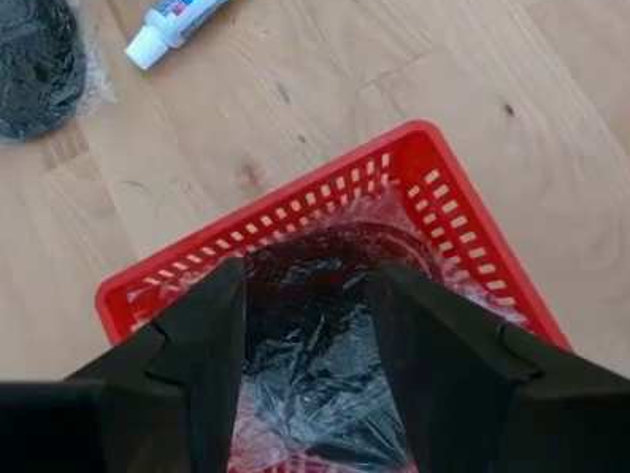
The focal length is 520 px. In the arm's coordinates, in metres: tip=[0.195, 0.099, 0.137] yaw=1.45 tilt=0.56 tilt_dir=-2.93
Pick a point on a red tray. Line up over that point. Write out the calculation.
Red tray: at (270, 211)
Spot straight below the gripper: (339, 280)
Error right in the picture ~ -0.025 m
Error up in the picture ~ 0.027 m
Picture right, in the arm's axes = (cos(yaw), sin(yaw)) = (cos(1.45), sin(1.45)) = (0.121, 0.993)
Picture up, in the arm's axes = (-sin(yaw), cos(yaw)) = (-0.993, 0.121)
Move = error right * picture right + error up * picture up = -0.025 * (0.121, 0.993) + 0.027 * (-0.993, 0.121) = (-0.030, -0.022) m
New position = tip + move = (0.195, 0.099) + (-0.030, -0.022) = (0.165, 0.077) m
Distance to move = sqrt((-0.030)**2 + (-0.022)**2) = 0.037 m
Lined up already (within 0.02 m)? 0.037 >= 0.02, so no
